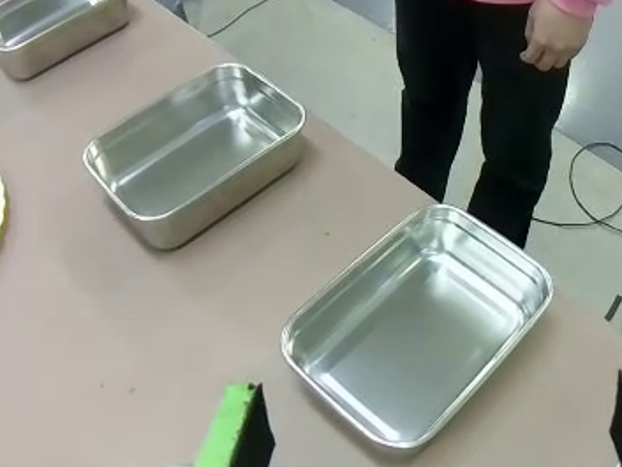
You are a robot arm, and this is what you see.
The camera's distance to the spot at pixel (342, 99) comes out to 202.5 centimetres.
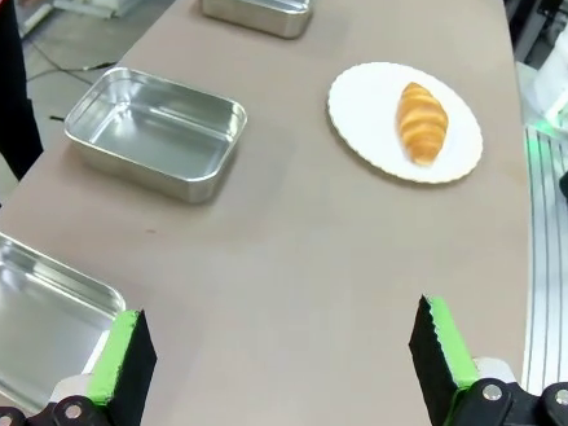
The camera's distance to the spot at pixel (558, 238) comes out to 75.3 centimetres.
